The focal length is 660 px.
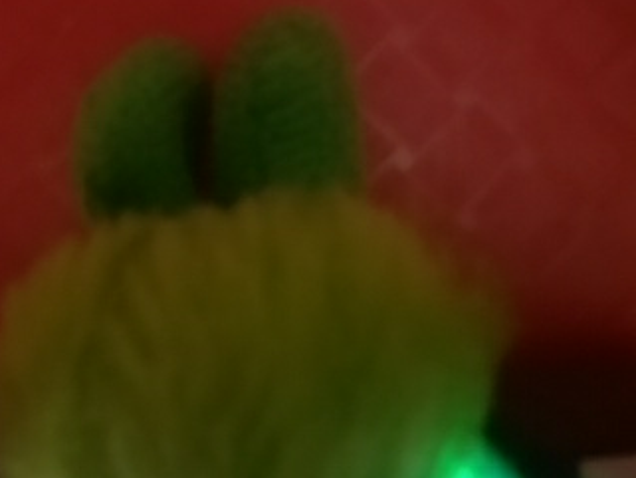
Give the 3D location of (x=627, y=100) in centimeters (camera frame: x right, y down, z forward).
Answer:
(3.1, -1.4, 6.8)

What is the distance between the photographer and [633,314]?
0.231 feet

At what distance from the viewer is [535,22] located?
0.215ft

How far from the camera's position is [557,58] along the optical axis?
0.218ft

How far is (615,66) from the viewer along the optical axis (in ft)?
0.221

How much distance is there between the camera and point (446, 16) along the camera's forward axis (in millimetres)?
63

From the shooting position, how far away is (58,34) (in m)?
0.057

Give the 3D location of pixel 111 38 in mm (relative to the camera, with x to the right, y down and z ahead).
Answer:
(-19, -18, 58)

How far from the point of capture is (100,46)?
5.7 centimetres

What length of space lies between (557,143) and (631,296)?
0.70 inches

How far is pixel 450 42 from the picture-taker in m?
0.063

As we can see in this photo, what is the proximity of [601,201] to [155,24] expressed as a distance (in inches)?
1.87

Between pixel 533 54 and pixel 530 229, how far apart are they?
17mm

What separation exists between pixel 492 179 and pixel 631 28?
21 millimetres

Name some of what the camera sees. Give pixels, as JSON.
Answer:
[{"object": "green animal", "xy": [242, 395]}]
